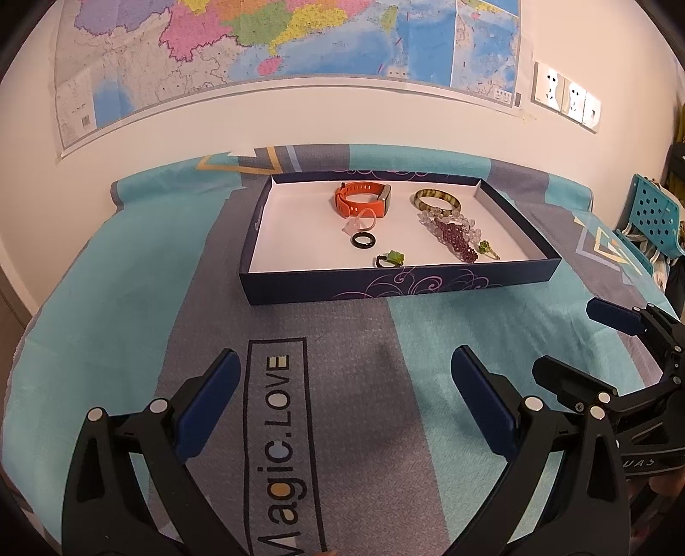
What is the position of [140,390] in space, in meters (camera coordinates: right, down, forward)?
(-0.140, 0.079, 0.127)

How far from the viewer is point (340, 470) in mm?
110

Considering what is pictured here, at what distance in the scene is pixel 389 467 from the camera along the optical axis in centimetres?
11.1

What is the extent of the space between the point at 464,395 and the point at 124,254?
1.148 feet

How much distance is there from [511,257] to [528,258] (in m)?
0.026

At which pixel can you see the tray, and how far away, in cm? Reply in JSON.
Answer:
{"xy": [398, 289], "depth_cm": 19.6}

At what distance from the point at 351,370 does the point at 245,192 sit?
28.1 centimetres

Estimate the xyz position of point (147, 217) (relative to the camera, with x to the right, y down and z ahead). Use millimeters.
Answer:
(-286, -84, 297)

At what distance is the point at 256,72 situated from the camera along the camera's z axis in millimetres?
280

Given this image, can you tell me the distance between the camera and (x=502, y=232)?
0.918 ft

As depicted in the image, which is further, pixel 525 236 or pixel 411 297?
pixel 525 236

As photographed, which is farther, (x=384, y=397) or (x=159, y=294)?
(x=159, y=294)

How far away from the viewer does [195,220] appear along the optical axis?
0.285 metres

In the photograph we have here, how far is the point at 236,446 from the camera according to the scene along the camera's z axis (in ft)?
0.372

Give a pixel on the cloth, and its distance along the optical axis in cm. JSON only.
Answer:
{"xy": [128, 265], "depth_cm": 21.8}

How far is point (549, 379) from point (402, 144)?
0.384m

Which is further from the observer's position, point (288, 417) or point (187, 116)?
point (187, 116)

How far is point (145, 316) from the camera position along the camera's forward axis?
17.3 centimetres

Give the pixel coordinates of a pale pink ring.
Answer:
(362, 223)

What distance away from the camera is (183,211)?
1.003 ft
